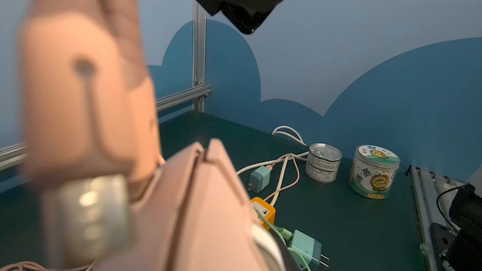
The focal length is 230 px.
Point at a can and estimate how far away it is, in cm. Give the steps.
Position in the image: (375, 164)
Edge pixels: (366, 196), (380, 146)
Size in pixels = sqrt((380 - 366)^2 + (196 - 146)^2) = 52 px
Actual size: about 10.8 cm
Depth = focal length * actual size / size in pixels = 230 * 10.8 / 52 = 47.8 cm
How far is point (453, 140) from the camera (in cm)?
55.2
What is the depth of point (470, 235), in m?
0.318
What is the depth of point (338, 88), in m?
0.647
